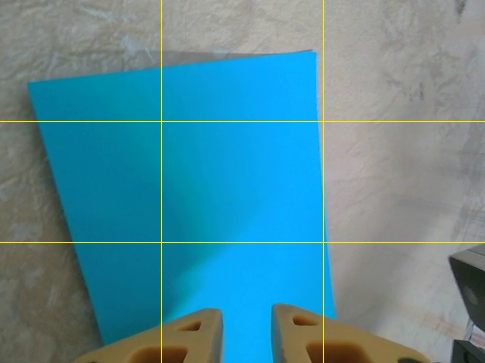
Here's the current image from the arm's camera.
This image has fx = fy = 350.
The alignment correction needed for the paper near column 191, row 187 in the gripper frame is 1 centimetre to the left and 3 centimetres up.
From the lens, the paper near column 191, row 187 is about 10 centimetres away.
